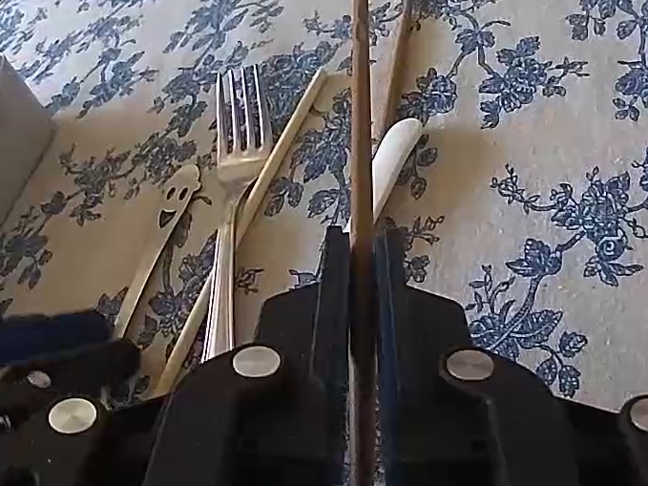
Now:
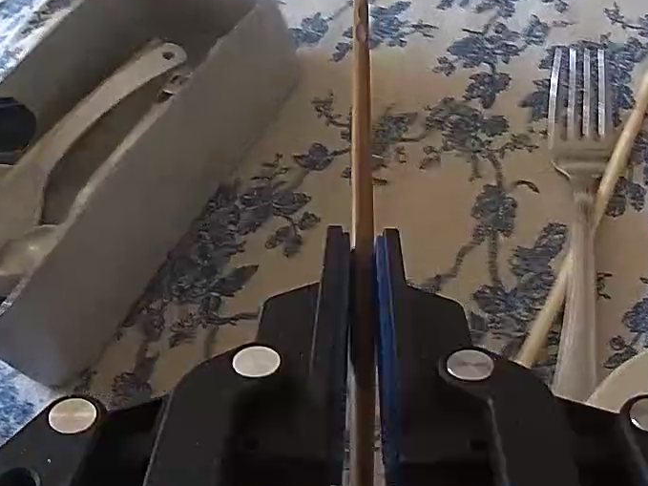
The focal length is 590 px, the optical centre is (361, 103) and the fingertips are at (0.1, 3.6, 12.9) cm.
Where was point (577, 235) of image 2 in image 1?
[226, 238]
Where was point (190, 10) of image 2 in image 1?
out of view
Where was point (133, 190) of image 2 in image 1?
out of view
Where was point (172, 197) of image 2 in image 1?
out of view
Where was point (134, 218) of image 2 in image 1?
out of view
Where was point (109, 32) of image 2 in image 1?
out of view
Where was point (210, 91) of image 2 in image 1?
out of view
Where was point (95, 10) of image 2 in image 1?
out of view
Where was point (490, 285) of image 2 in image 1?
[162, 290]
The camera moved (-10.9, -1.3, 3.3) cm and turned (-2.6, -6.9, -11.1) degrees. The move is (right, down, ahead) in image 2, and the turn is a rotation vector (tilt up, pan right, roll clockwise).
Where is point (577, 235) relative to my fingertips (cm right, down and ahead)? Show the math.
In image 1: (226, 238)
Lens distortion: significant, but it mostly cancels in the depth
Without the rotation = (226, 238) rotated by (2.6, 6.9, 11.1) degrees = (279, 187)
Parallax in x = 279 - 577 = -298 px
Pixels from centre = 279 - 361 = -82 px
Depth = (focal length · move right - pixels from centre · move ahead) / parallax = (590 · (-10.9) - (-82) · 3.3) / (-298) = (-6431 - (-270.6)) / (-298) = -6160.4 / (-298) = 20.7 cm
Right of the camera ≈ 8.1 cm
Down from the camera ≈ 5.0 cm
Offset = (right, down, depth) - fingertips = (8.1, 5.0, 20.7) - (0.1, 3.6, 12.9) = (8.0, 1.4, 7.8) cm
Between the fingers? no
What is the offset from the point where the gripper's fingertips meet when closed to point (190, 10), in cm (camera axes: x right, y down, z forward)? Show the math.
In image 1: out of view, so can't triangulate
Depth by eye ≈ 32.1 cm
Right of the camera ≈ -9.7 cm
Down from the camera ≈ -5.2 cm
Offset = (right, down, depth) - fingertips = (-9.7, -5.2, 32.1) - (0.1, 3.6, 12.9) = (-9.8, -8.8, 19.2) cm
Between the fingers? no
